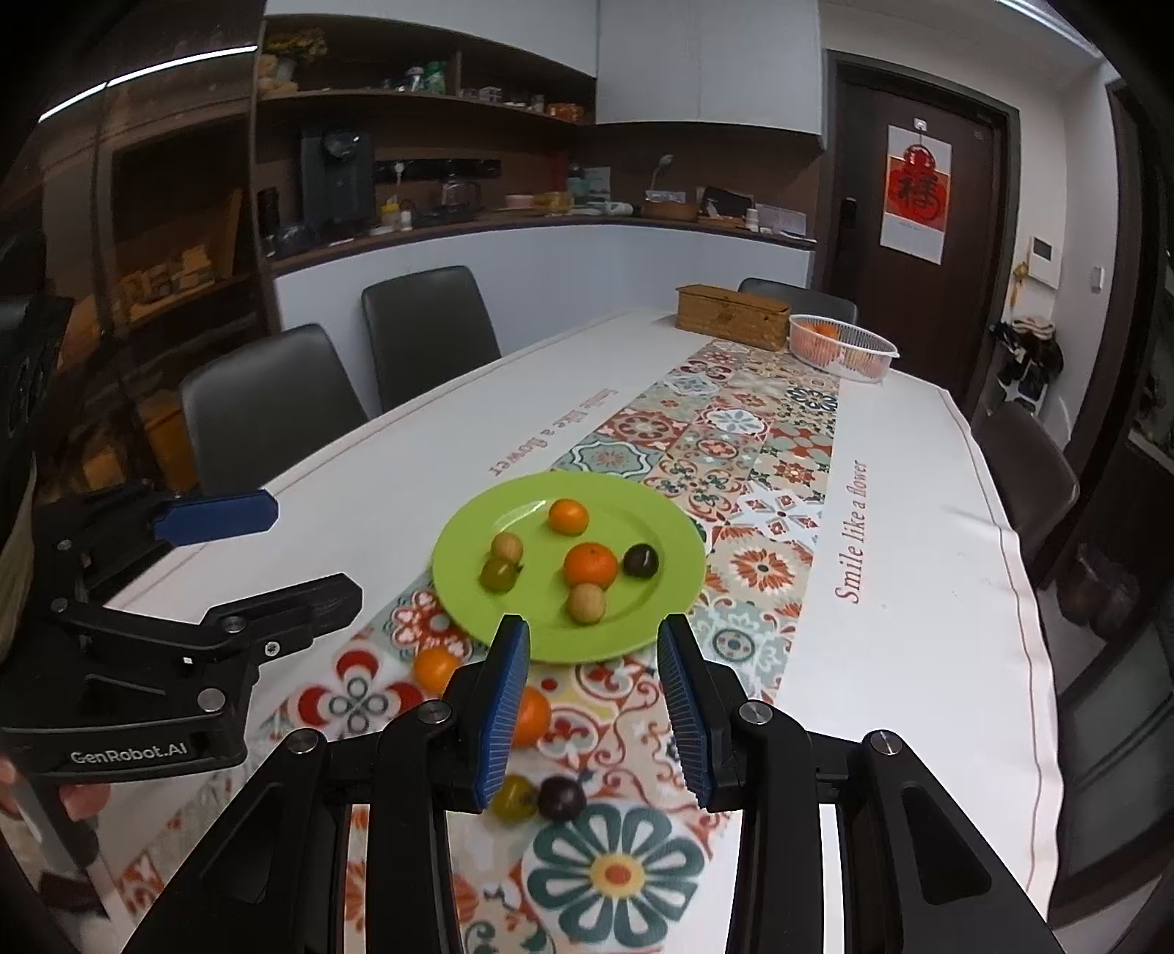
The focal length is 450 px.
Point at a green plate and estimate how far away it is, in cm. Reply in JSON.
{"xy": [625, 511], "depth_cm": 41.5}
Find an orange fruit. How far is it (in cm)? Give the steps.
Location: (588, 561)
Opposite edges: (563, 564), (618, 566)
Span in the image = sqrt((618 - 563)^2 + (566 - 564)^2) = 55 px
True span ≈ 4.1 cm
Depth = focal length * true span / span in the image = 450 * 4.1 / 55 = 33.5 cm
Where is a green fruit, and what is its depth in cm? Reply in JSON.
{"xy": [515, 803], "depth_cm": 19.9}
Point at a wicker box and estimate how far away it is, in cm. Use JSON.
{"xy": [735, 316], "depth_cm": 91.1}
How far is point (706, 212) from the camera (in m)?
1.71
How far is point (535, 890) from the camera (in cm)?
17.3
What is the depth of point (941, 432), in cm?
63.7
